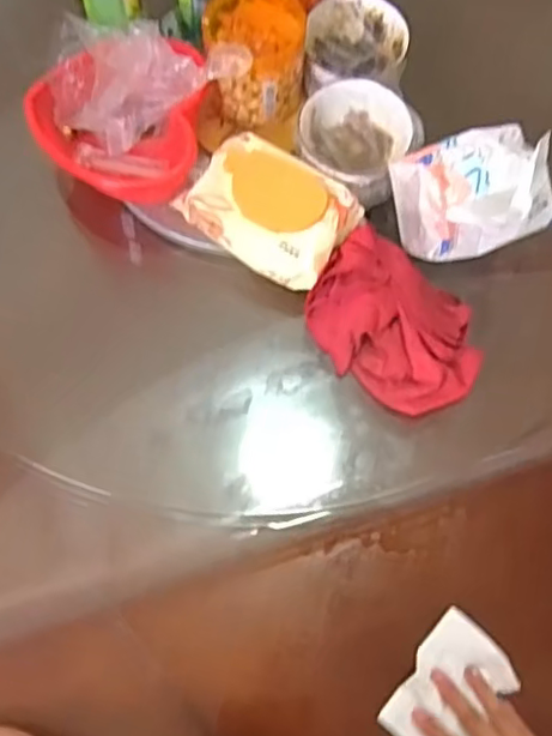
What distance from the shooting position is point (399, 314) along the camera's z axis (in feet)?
2.183

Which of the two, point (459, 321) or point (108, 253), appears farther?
point (108, 253)

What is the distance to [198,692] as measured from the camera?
0.613 meters

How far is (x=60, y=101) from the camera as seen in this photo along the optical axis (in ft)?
2.343

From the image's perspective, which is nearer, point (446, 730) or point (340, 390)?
point (446, 730)

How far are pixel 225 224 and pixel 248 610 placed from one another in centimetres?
35.0

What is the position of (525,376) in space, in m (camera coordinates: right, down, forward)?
(0.233, 0.009, 0.689)

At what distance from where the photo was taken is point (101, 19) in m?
0.698

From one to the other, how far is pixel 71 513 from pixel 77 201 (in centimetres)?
39.0

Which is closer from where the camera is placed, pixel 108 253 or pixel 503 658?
pixel 503 658

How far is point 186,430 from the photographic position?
0.658 meters

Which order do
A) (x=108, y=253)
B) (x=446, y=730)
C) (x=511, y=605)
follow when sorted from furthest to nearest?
(x=108, y=253), (x=511, y=605), (x=446, y=730)

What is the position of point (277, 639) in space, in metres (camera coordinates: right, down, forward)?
(0.001, 0.239, 0.634)

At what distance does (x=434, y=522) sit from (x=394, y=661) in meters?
0.127

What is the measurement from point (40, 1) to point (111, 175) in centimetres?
29.4

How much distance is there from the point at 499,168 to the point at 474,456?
0.258m

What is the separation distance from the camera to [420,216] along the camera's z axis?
0.659 m

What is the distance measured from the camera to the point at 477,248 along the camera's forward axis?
27.17 inches

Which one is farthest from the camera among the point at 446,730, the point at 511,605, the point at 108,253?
the point at 108,253

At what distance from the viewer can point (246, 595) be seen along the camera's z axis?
2.104 feet

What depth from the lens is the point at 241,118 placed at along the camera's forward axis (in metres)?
0.753

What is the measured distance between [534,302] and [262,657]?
41.0 cm

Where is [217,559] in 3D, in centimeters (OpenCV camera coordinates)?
(-5.3, 17.1, 64.5)
